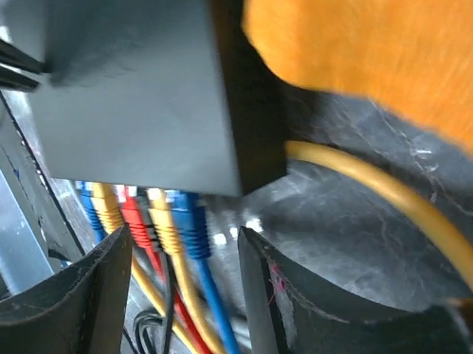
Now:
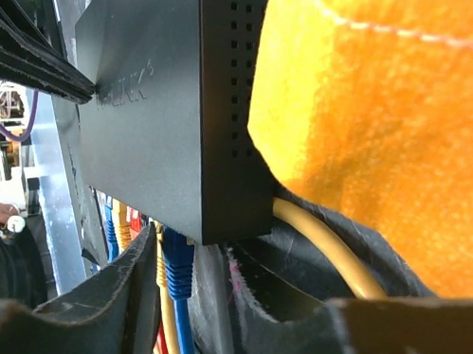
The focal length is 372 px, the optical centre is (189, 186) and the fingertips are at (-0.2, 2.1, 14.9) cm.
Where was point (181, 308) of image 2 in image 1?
[204, 268]
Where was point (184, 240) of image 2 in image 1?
[196, 203]
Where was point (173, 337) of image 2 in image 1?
[196, 301]
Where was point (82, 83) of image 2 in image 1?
[32, 70]
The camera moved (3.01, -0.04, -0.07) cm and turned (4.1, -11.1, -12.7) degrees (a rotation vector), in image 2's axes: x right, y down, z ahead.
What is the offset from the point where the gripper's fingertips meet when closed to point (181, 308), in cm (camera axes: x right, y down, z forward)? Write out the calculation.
Match in image 1: (204, 268)
Lens distortion: small
Without the rotation = (204, 268) rotated by (-4.1, 11.1, 12.7) degrees = (256, 308)
Parallax in x = 256 - 181 = 75 px
Pixels from centre = 256 - 189 = 67 px
Depth = (focal length * move right - pixels from centre * move ahead) / parallax = (372 * 3.01 - 67 * (-0.07)) / 75 = (1119.72 - (-4.69)) / 75 = 1124.41 / 75 = 15.0 cm
Right of the camera = (x - centre x) * depth / focal length = (181 - 189) * 15.0 / 372 = -0.3 cm
Down from the camera = (y - centre y) * depth / focal length = (308 - 186) * 15.0 / 372 = 4.9 cm
Offset = (right, down, depth) - fingertips = (-0.3, 4.9, 15.0) - (-0.2, 2.1, 14.9) = (-0.1, 2.8, 0.1) cm
Between the fingers? no
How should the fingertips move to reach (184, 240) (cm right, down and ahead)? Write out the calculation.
Match in image 1: (196, 203)
Lens distortion: small
Without the rotation = (196, 203) rotated by (-4.1, 11.1, 12.7) degrees = (262, 240)
Parallax in x = 262 - 184 = 78 px
Pixels from centre = 262 - 189 = 73 px
Depth = (focal length * move right - pixels from centre * move ahead) / parallax = (372 * 3.01 - 73 * (-0.07)) / 78 = (1119.72 - (-5.11)) / 78 = 1124.83 / 78 = 14.4 cm
Right of the camera = (x - centre x) * depth / focal length = (184 - 189) * 14.4 / 372 = -0.2 cm
Down from the camera = (y - centre y) * depth / focal length = (240 - 186) * 14.4 / 372 = 2.1 cm
Offset = (right, down, depth) - fingertips = (-0.2, 2.1, 14.4) - (-0.2, 2.1, 14.9) = (0.0, 0.0, -0.5) cm
Between the fingers? yes
